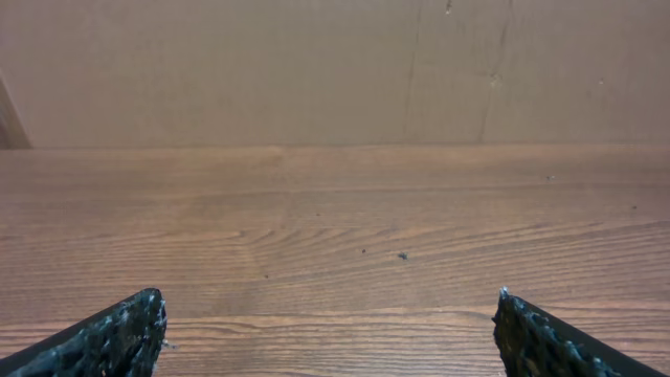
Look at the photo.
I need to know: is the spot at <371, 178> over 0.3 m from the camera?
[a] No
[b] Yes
[b] Yes
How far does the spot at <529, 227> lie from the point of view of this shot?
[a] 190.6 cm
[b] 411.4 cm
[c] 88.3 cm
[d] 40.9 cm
[d] 40.9 cm
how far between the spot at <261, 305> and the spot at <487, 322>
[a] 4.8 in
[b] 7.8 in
[b] 7.8 in
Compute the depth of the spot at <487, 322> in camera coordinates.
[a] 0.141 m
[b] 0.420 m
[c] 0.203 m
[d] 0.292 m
[d] 0.292 m
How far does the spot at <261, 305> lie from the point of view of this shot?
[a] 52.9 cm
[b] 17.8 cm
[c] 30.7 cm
[c] 30.7 cm
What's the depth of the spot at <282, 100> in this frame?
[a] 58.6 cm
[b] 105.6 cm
[a] 58.6 cm
